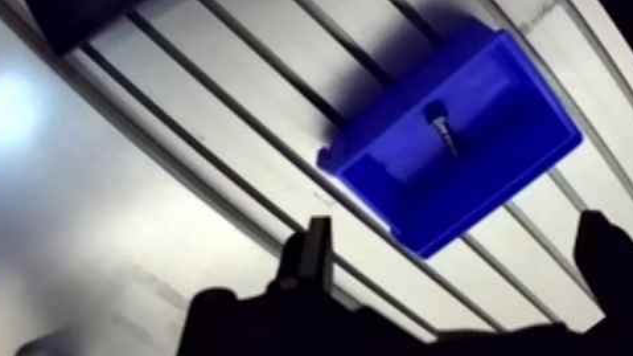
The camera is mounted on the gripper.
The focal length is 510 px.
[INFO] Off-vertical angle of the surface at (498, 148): 7 degrees
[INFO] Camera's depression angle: 63 degrees
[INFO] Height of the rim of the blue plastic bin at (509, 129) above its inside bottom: 7 centimeters
